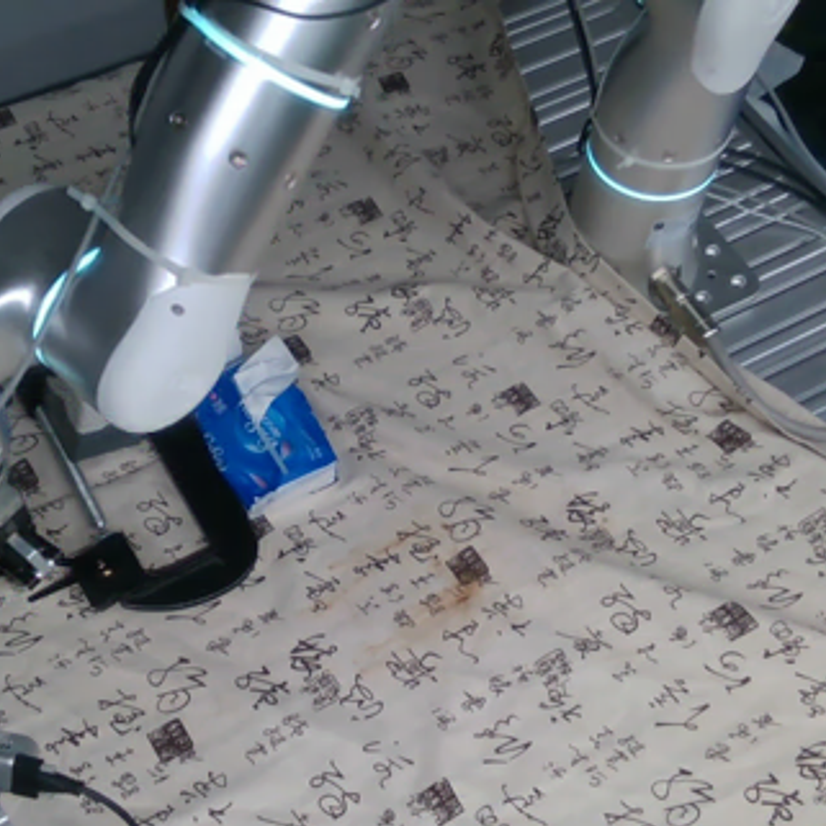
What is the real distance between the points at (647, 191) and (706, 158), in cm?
5.9
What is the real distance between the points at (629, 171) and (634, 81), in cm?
9.2
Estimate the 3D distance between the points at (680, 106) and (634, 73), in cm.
4.9
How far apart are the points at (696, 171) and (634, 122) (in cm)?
8.2
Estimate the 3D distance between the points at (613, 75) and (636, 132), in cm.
5.3
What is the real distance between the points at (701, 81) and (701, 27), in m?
0.064
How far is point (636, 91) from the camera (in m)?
1.013
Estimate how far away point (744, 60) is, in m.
0.962
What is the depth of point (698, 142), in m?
1.037
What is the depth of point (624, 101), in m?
1.031
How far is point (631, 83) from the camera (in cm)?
101.4
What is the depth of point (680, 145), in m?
1.037
